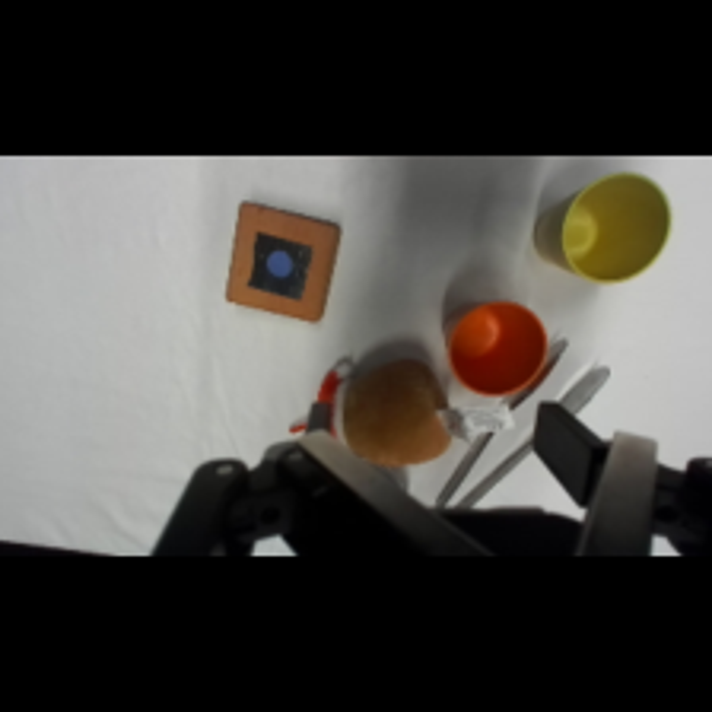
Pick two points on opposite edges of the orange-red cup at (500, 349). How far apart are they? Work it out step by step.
Actual size ≈ 9.1 cm
Edge pixels: (449, 349), (545, 349)
Size in the image = 545 - 449 = 96 px
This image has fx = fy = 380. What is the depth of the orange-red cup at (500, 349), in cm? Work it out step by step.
Distance from the camera = focal length · actual size / size in the image = 380 · 9.1 / 96 = 36.0 cm
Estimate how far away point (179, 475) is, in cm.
43.7
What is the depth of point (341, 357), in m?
0.399
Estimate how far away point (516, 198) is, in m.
0.358
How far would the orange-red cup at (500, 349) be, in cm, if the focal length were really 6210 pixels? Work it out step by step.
Distance from the camera = focal length · actual size / size in the image = 6210 · 9.1 / 96 = 588.7 cm
